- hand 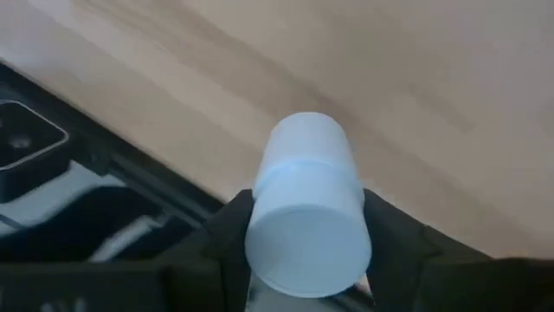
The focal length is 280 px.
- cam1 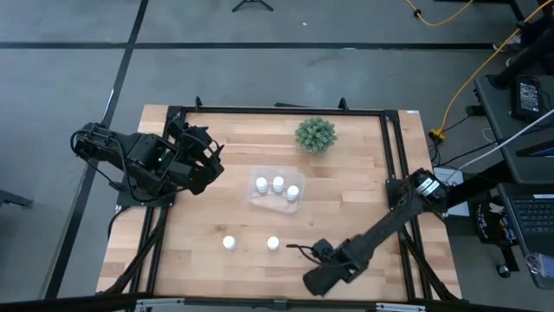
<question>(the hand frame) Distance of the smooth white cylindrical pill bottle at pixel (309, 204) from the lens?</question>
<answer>~7.0 centimetres</answer>
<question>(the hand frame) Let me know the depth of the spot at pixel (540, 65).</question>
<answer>~12.0 centimetres</answer>
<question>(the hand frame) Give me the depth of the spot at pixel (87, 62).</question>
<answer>~16.6 centimetres</answer>
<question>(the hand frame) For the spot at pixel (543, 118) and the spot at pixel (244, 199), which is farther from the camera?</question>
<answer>The spot at pixel (543, 118)</answer>
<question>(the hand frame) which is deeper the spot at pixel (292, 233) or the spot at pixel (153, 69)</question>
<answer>The spot at pixel (153, 69)</answer>
